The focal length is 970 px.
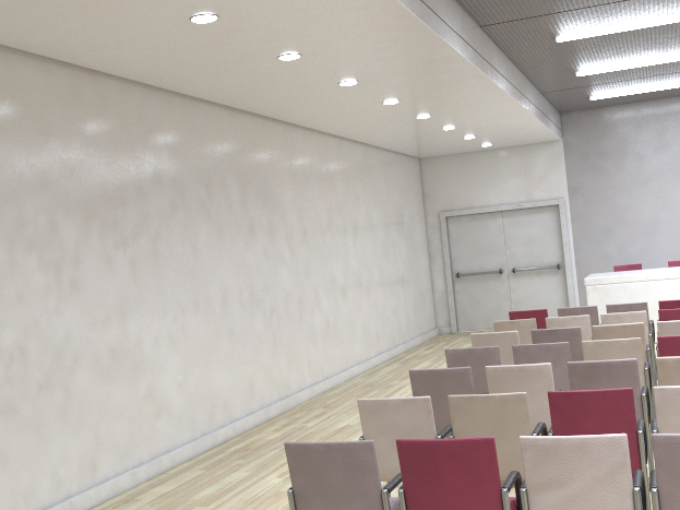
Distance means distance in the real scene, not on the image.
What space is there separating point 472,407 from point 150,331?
12.8 ft

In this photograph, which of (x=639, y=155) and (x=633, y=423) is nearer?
(x=633, y=423)

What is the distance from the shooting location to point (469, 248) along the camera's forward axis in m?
19.2

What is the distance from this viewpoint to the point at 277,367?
11.4m

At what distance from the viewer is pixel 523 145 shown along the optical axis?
738 inches

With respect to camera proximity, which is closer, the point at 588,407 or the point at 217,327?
the point at 588,407

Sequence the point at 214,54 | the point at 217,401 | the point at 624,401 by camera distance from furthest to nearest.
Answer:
the point at 217,401
the point at 214,54
the point at 624,401

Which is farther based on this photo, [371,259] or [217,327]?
[371,259]

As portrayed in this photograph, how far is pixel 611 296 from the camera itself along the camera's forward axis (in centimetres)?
1473

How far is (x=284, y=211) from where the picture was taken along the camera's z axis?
12.0m

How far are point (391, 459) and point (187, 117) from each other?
5.05m

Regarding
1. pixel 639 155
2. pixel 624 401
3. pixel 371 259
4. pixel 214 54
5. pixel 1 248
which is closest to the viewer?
pixel 624 401

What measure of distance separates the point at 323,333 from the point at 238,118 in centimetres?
345

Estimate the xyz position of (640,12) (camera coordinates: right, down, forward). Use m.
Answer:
(3.18, -2.57, 10.48)

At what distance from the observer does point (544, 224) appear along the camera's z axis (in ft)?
61.5

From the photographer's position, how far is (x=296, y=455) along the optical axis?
4604 millimetres

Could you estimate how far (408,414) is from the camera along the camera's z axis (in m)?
5.69

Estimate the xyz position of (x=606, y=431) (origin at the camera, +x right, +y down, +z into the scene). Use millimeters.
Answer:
(1446, 963, 5378)

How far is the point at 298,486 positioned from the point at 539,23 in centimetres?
722

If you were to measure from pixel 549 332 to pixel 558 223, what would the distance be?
9942 millimetres

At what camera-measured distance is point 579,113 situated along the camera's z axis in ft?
60.4

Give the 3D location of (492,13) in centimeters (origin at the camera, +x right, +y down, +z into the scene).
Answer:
(152, -241, 977)

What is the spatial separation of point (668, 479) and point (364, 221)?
446 inches
